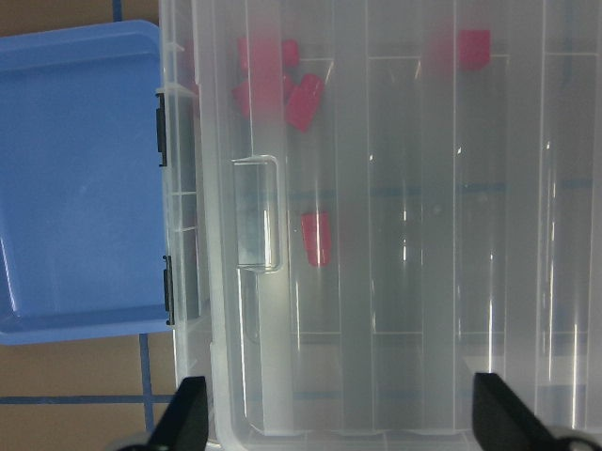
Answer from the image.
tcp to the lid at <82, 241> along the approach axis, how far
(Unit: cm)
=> That'd be 33.8 centimeters.
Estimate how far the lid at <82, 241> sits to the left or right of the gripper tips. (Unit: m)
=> 0.268 meters to the left, roughly.
